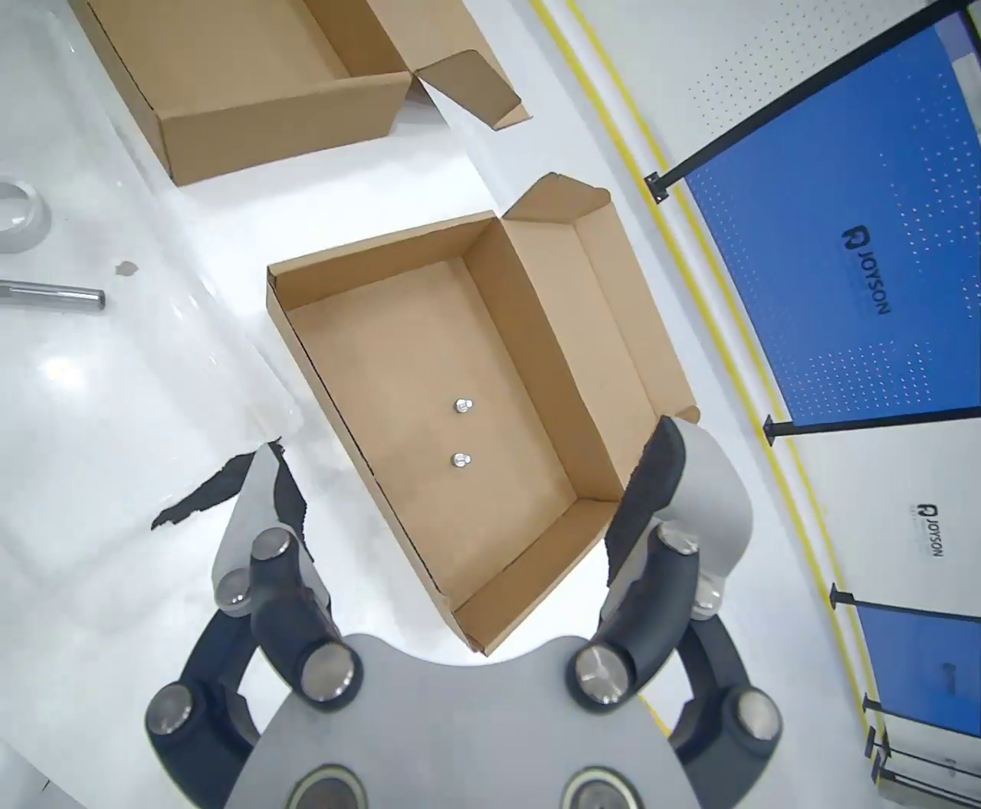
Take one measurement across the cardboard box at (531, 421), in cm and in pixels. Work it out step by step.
True size ≈ 33.1 cm
Edge pixels: (424, 226), (597, 539)
Size in pixels = √((597 - 424)² + (539 - 226)²) = 358 px
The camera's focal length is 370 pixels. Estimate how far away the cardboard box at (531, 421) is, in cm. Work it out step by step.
Distance from the camera = focal length · true size / size in pixels = 370 · 33.1 / 358 = 34.2 cm
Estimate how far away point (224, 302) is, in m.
0.285
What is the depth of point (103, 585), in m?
0.228
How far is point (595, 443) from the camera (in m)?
0.382
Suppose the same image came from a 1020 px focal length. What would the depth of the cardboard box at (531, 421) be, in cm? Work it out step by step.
Distance from the camera = focal length · true size / size in pixels = 1020 · 33.1 / 358 = 94.3 cm
